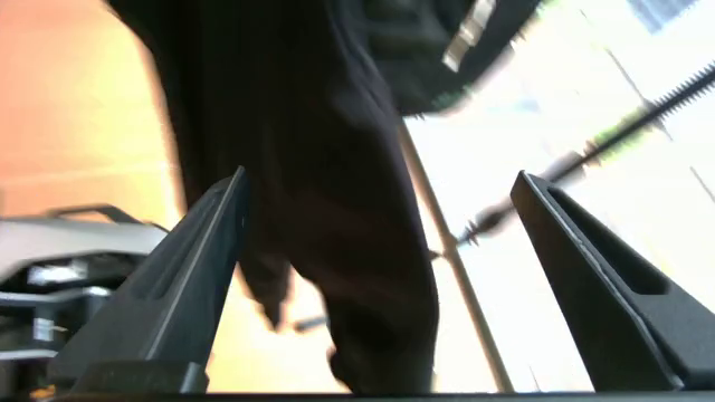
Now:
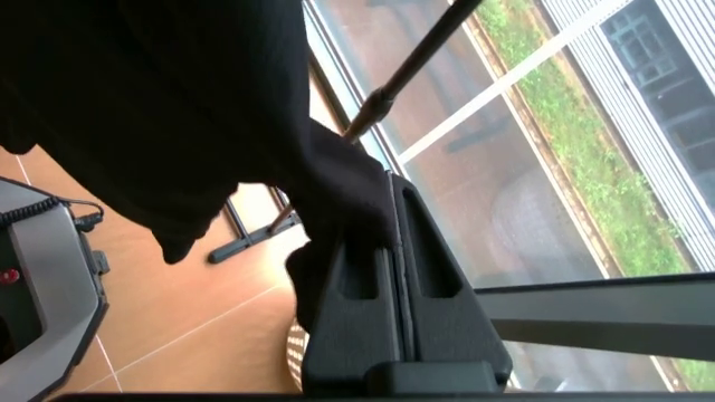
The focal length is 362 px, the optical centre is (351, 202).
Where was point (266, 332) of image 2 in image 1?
out of view
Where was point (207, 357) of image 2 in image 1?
out of view
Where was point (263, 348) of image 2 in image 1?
out of view
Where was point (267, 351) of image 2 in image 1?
out of view
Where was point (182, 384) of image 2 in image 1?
out of view
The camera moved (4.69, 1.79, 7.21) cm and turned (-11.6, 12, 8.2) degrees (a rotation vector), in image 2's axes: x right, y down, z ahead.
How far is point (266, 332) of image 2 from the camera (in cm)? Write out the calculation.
Match in image 1: out of view, so can't triangulate
Estimated depth ≈ 107.6 cm
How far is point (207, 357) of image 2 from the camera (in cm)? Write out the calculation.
Match in image 1: out of view, so can't triangulate
Estimated depth ≈ 99.6 cm
